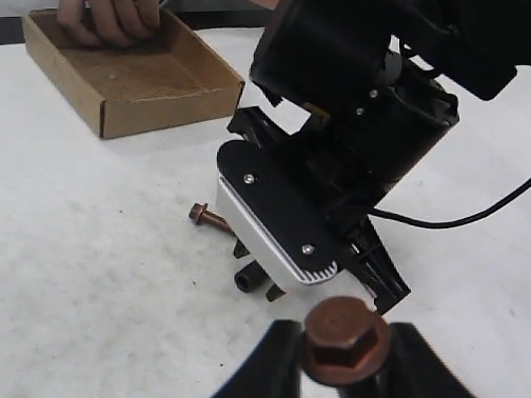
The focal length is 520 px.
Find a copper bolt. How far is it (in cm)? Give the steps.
Pixel: (348, 338)
Endpoints: (347, 297), (347, 384)
Size in pixels = 384 − 297 = 87 px
Physical size ≈ 1.8 cm
Distance = focal length × physical size / size in pixels = 520 × 1.8 / 87 = 10.8 cm
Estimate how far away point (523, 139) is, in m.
0.76
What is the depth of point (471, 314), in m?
0.46
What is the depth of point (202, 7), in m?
0.74
